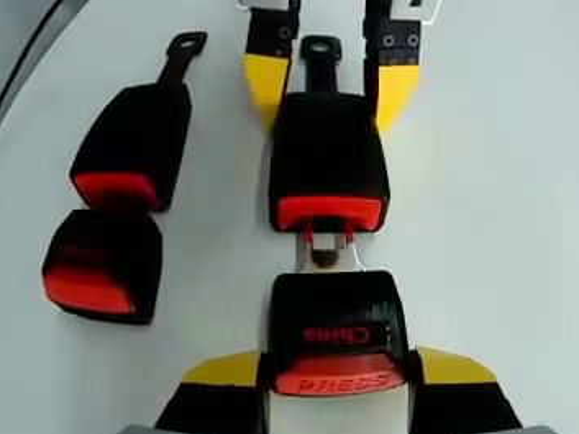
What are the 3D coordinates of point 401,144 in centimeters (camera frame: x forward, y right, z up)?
(18.6, 6.2, 4.1)

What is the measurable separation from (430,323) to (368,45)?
13.1 cm

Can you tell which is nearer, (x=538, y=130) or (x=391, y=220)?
(x=391, y=220)

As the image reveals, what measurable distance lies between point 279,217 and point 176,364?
0.077 metres

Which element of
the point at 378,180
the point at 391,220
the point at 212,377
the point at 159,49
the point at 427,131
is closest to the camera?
the point at 212,377

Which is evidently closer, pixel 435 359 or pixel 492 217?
pixel 435 359

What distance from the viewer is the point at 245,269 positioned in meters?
0.151

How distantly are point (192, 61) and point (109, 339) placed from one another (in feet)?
0.616

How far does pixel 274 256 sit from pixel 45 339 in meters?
0.124

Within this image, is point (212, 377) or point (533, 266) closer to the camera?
point (212, 377)

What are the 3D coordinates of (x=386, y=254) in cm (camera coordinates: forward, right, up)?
(15.4, 4.4, -1.7)

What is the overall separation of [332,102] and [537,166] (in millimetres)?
139

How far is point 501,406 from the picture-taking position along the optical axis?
6.5 centimetres

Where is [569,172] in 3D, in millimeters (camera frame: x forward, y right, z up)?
(176, 187, 29)

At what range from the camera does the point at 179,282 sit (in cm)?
14.8

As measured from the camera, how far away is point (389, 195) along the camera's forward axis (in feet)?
0.459

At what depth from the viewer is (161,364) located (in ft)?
0.428

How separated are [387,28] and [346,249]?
102 millimetres

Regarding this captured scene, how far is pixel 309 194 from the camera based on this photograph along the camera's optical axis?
138 mm

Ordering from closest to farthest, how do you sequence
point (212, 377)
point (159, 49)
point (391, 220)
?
1. point (212, 377)
2. point (391, 220)
3. point (159, 49)

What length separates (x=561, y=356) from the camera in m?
0.124

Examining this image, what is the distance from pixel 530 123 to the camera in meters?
0.194

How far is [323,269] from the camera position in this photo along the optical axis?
14.7cm
